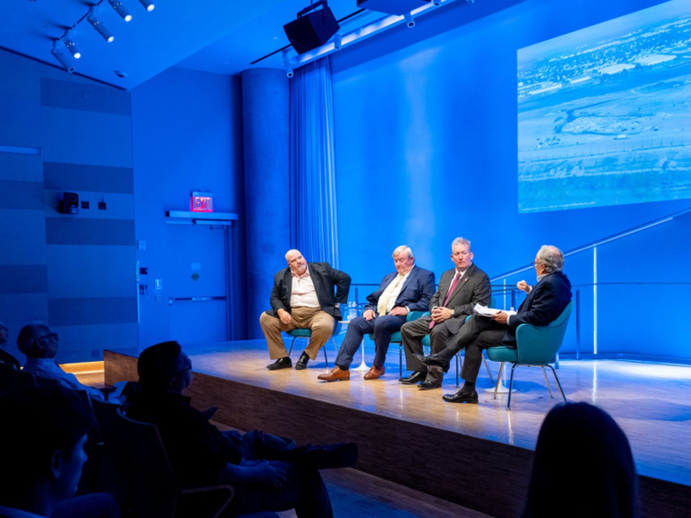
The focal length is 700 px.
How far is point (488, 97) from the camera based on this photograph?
813 cm

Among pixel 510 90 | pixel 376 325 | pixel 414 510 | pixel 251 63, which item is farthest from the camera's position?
pixel 251 63

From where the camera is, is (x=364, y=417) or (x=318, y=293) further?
(x=318, y=293)

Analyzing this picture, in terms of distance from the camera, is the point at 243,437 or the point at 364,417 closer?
the point at 243,437

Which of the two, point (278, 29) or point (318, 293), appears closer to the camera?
point (318, 293)

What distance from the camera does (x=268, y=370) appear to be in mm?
6094

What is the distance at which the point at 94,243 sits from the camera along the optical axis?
28.3ft

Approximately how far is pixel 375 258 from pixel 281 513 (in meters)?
6.28

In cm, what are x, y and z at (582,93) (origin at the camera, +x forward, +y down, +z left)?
(723, -174, -249)

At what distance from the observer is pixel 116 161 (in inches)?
347

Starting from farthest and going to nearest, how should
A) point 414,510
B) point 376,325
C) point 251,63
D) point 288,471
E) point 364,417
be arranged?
point 251,63 > point 376,325 > point 364,417 > point 414,510 > point 288,471

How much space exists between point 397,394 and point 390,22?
496cm

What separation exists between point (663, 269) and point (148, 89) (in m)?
7.06

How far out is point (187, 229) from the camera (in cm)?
1006

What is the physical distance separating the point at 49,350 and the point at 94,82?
228 inches

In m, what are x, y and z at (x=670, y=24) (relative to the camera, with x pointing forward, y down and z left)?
(6.48, -2.23, -3.08)

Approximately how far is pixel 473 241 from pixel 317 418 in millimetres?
4410

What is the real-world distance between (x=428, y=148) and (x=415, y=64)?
1.15 metres

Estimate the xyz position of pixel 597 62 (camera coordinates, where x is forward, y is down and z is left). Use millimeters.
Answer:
(7069, -2026, -2600)

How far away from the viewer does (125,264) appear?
8.91m

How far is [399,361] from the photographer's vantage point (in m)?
6.68

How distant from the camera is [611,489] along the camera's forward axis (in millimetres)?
1064

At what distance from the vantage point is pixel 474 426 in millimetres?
3731
